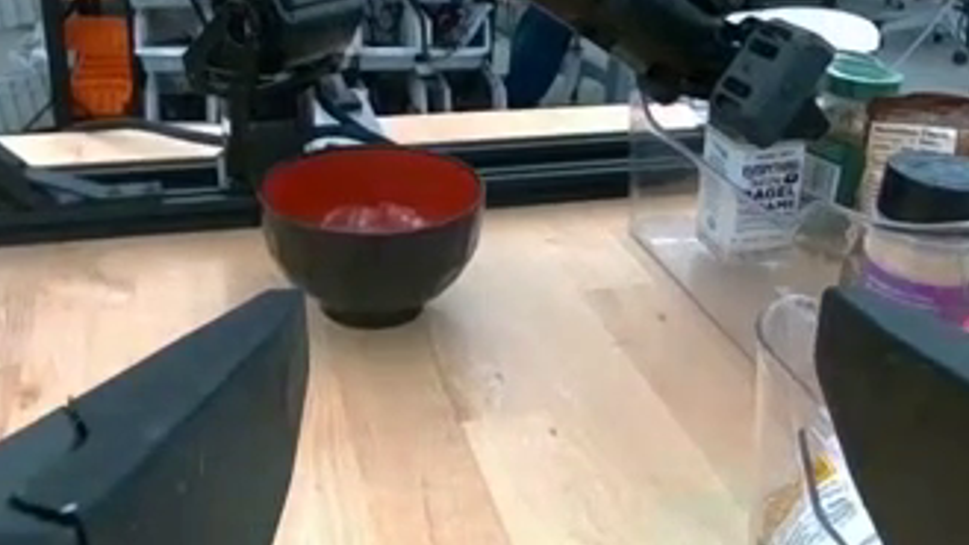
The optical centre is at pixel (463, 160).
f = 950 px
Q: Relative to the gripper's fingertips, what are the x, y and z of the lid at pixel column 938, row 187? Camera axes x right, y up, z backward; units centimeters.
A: (17.8, 0.8, -27.1)
